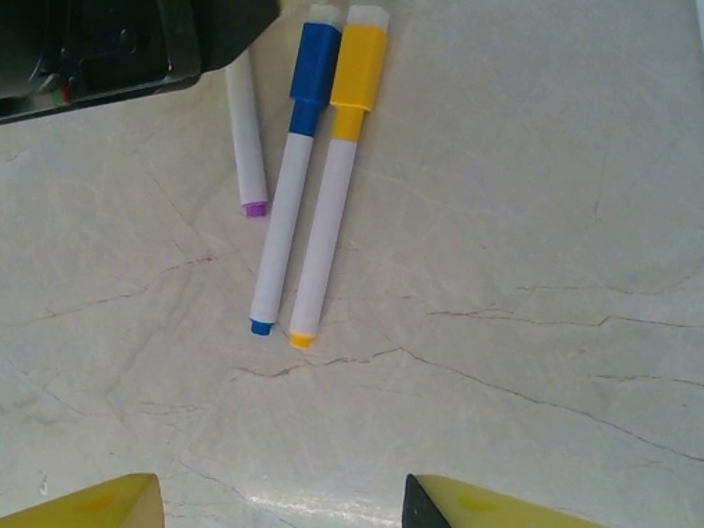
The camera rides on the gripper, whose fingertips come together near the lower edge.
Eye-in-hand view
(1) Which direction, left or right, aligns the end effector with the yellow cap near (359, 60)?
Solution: That's right.
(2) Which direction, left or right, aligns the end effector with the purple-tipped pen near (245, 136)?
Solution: That's left.
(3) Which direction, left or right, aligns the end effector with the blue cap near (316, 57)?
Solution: That's right.
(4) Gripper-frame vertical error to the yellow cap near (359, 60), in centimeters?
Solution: Shift 6.4 cm up.
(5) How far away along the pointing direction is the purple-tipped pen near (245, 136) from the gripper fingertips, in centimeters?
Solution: 13.4 cm ahead.
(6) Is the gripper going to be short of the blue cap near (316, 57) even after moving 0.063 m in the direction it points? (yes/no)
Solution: Yes.
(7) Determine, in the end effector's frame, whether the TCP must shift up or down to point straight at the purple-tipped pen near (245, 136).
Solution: You'd move up.
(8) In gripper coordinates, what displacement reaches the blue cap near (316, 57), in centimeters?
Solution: It's 1.1 cm right, 6.4 cm up and 12.4 cm forward in the gripper's frame.
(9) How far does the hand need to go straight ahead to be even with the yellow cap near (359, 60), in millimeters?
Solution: Something like 119 mm.
